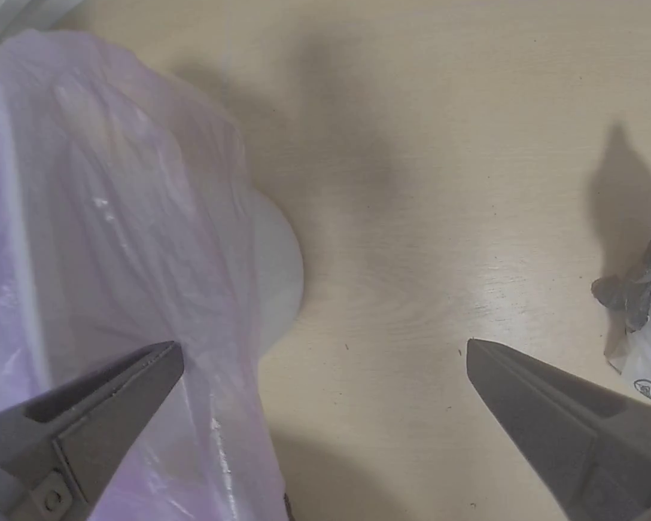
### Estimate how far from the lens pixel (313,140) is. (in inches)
11 inches

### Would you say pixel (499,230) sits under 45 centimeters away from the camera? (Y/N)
Y

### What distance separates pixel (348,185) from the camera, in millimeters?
272 millimeters

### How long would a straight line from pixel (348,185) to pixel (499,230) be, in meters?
0.14 meters

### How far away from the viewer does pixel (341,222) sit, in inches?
11 inches

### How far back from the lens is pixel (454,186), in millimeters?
246 millimeters

